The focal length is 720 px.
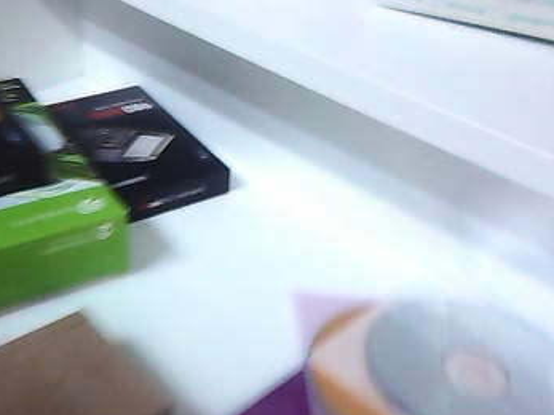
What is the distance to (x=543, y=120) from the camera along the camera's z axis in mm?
326

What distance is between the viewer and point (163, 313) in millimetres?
418

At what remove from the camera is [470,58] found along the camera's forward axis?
1.217 feet

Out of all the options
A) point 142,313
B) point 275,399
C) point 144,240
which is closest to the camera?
point 275,399

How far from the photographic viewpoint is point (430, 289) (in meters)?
0.461

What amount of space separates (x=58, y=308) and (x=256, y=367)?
0.397ft

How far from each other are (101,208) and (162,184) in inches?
3.27

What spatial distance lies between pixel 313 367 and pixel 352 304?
0.213ft

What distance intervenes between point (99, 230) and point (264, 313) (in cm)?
10.8

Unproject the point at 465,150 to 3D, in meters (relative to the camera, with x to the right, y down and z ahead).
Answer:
(0.080, -0.024, 0.323)

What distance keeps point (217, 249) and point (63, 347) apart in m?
0.148

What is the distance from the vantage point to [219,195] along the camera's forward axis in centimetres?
52.2

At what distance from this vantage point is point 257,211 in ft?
1.679

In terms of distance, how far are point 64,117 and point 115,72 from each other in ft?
0.287

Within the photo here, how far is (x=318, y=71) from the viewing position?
35.8 centimetres

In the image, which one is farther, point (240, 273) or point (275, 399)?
point (240, 273)

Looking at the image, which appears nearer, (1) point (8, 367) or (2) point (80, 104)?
(1) point (8, 367)

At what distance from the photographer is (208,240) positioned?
479mm

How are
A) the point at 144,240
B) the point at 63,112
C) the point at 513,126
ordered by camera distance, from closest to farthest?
the point at 513,126 → the point at 144,240 → the point at 63,112

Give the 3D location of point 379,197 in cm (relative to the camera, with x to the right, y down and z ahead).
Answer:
(6.6, -0.6, 48.0)

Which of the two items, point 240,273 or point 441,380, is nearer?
point 441,380

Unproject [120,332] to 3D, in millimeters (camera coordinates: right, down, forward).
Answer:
(-88, 71, 400)

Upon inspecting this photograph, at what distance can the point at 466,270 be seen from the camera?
459mm
